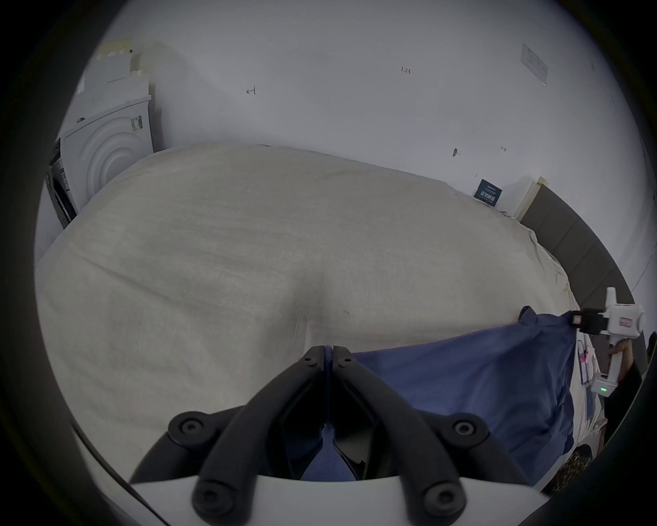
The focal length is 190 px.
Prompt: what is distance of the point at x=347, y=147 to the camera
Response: 30 inches

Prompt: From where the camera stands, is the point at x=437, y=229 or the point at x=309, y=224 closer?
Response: the point at x=309, y=224

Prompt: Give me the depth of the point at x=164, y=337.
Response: 7 inches

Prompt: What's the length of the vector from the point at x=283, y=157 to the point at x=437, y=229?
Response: 22 inches

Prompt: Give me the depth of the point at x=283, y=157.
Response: 24 inches

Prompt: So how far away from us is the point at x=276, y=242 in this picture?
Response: 12 inches

